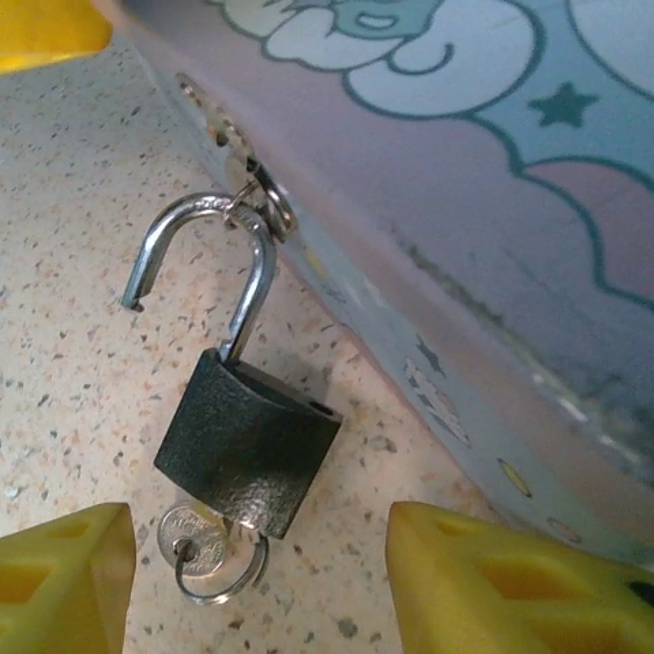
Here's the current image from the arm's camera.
### Question for the scene: gripper goes 4 cm ahead in its facing direction — is the padlock still beyond it? True or false?
false

### Lining up with the padlock — what's the left/right and up/down move for the gripper? Use cm.
left by 0.3, then up by 0.7

